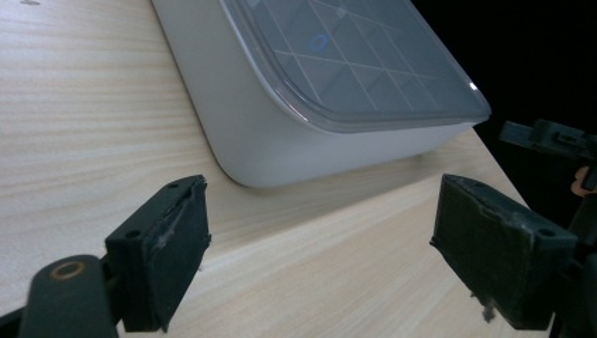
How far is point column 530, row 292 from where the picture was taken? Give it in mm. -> Around 64 mm.
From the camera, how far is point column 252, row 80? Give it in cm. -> Around 15 cm.
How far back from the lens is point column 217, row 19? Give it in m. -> Around 0.17 m.
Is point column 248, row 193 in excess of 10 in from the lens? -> No.
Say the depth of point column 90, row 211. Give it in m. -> Around 0.15 m.
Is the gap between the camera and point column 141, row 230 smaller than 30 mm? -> No.
